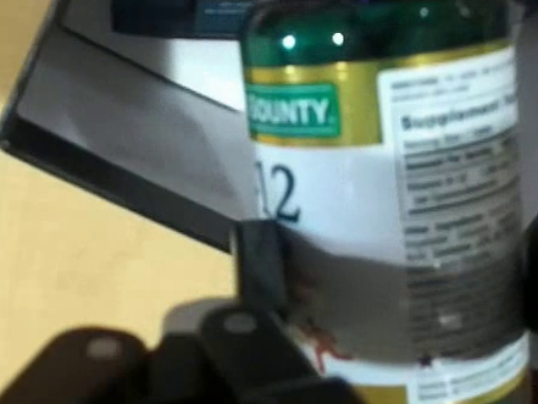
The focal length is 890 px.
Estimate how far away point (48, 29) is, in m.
0.314
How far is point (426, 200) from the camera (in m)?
0.148
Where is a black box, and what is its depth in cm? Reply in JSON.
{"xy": [121, 120], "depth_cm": 34.4}
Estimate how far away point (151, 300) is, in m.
0.394
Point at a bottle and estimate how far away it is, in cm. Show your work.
Position in the image: (375, 46)
Edge pixels: (255, 164), (517, 151)
Apparent size = √((517 - 255)² + (164 - 151)²) = 262 px
Physical size ≈ 4.6 cm
Depth = focal length · physical size / apparent size = 890 · 4.6 / 262 = 15.6 cm
